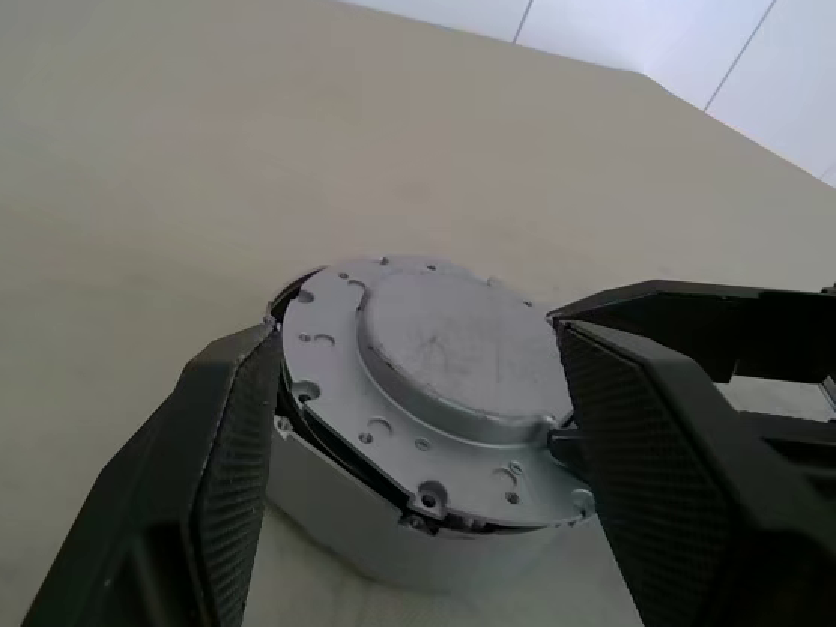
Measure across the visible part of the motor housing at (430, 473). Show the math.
Real size ≈ 9.2 cm
Endpoints: (429, 591), (434, 258)
Apparent size = √((434 − 429)² + (591 − 258)²) = 333 px
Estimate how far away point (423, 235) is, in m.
0.281
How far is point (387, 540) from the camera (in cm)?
13.2
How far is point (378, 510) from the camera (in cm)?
12.7
